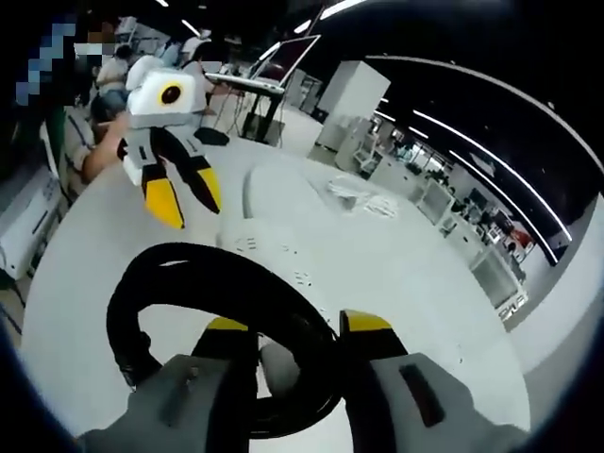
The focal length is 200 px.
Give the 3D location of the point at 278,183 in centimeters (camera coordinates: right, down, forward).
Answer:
(-4.6, -9.3, 42.4)

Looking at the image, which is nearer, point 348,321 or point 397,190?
point 348,321

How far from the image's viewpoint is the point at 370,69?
11.046 feet

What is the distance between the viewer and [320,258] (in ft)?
0.956

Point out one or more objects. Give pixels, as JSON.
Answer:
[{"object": "looped black cable", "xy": [189, 283]}, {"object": "white charger", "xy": [276, 368]}]

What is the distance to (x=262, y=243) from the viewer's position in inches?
9.34

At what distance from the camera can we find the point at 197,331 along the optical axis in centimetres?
14.2

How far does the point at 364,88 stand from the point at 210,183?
4.954 meters

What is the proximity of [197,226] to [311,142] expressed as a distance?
213.3 centimetres

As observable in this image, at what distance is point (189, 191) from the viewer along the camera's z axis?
27.6cm

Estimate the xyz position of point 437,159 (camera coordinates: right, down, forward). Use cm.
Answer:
(348.2, -169.3, 400.7)

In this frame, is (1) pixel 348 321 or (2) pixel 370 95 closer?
(1) pixel 348 321

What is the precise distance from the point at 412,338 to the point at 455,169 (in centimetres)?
536.1

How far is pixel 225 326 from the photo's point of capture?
8.5 centimetres

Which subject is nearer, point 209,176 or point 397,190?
point 209,176

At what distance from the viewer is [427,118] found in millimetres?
3655

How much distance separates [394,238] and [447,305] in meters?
0.222

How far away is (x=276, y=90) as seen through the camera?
556 mm
